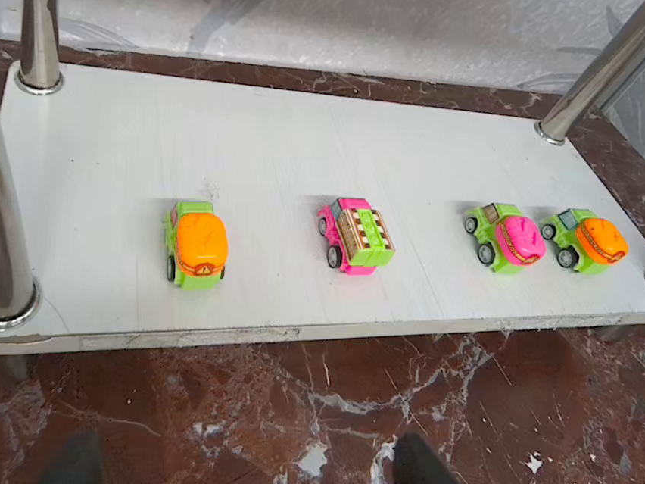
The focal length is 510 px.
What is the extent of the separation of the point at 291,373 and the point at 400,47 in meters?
0.435

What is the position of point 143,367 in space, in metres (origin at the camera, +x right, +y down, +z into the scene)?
(-0.111, 0.071, 0.311)

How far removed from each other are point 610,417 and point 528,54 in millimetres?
465

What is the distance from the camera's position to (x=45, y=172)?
0.282 metres

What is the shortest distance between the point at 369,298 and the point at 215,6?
348mm

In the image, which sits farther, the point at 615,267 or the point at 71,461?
the point at 615,267

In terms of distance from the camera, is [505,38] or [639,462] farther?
[505,38]

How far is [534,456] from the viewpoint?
38.6 cm

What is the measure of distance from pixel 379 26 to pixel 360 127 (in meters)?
0.236

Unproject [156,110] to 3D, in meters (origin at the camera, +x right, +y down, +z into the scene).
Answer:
(-0.119, -0.088, 0.344)

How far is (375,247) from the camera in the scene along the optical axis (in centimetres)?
30.1

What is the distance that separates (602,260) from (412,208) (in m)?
0.131

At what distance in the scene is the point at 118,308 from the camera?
25.5 cm

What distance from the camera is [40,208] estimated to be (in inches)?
10.54

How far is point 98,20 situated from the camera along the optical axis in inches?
18.56

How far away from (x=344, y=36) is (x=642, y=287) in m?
0.369

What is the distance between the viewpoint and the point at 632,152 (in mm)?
710

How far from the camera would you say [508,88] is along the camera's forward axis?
2.280 ft

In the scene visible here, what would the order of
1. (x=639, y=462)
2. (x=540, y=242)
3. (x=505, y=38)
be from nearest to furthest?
1. (x=540, y=242)
2. (x=639, y=462)
3. (x=505, y=38)

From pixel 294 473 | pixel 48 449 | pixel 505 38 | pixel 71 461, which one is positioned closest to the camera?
pixel 71 461

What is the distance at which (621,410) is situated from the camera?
0.441 meters

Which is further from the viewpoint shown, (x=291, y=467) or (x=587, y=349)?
(x=587, y=349)

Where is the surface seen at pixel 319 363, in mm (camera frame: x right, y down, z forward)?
(-5, 74, 360)
